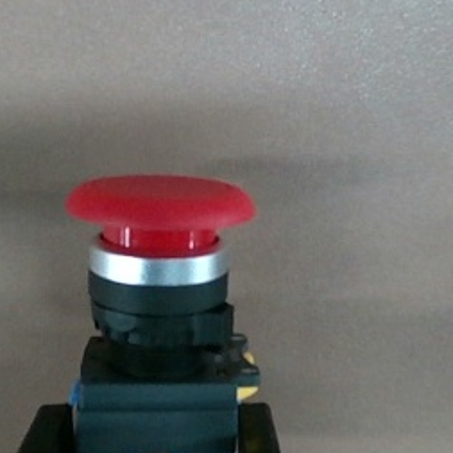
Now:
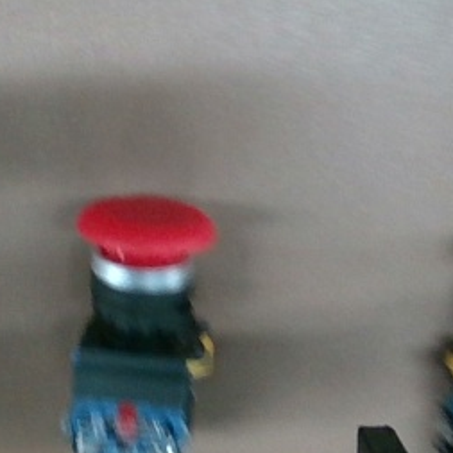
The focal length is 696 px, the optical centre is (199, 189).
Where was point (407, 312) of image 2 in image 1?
out of view
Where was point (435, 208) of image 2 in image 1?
out of view
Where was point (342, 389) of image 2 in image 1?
[417, 390]
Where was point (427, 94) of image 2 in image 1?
out of view
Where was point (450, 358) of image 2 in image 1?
out of view
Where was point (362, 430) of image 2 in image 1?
on the gripper
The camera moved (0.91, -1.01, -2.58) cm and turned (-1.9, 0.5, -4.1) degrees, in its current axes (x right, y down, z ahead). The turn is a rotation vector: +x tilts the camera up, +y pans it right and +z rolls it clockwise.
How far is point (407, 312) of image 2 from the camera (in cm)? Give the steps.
Same point in image 1: out of view, so can't triangulate
Depth ~ 21.0 cm
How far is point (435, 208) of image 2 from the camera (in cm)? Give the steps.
Same point in image 1: out of view, so can't triangulate
Depth ~ 20.3 cm
